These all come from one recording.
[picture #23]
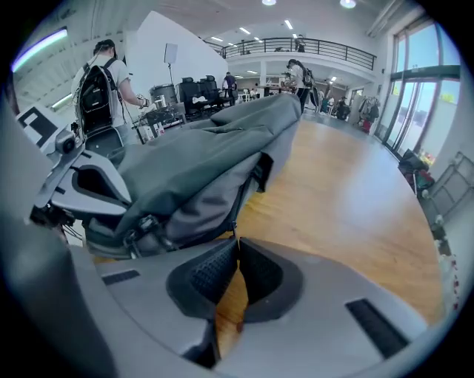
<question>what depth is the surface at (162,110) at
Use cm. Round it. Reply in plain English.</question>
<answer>From the look of it, the surface at (162,110) is 101 centimeters from the camera.</answer>
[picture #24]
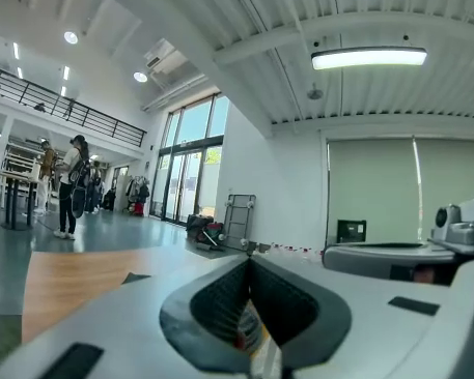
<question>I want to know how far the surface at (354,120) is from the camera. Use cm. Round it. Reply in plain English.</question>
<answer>The scene depth at the surface at (354,120) is 226 centimeters.</answer>
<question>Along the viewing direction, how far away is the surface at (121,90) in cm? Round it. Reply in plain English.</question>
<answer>Seen from the camera, the surface at (121,90) lies at a depth of 483 centimeters.</answer>
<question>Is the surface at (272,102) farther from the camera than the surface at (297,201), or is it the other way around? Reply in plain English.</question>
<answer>Of the two, the surface at (272,102) and the surface at (297,201), the farther is the surface at (297,201).</answer>
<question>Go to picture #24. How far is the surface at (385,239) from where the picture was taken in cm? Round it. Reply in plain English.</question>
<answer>Along the camera's viewing axis, the surface at (385,239) is 206 centimeters out.</answer>
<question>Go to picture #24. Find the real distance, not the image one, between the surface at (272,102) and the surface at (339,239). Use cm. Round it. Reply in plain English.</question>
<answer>The estimated distance from the surface at (339,239) to the surface at (272,102) is 240 centimeters.</answer>
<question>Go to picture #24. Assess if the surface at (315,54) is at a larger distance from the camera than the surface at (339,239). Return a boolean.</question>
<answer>False</answer>
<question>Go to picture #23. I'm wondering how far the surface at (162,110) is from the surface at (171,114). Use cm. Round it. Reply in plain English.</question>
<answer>The estimated distance from the surface at (162,110) to the surface at (171,114) is 13 centimeters.</answer>
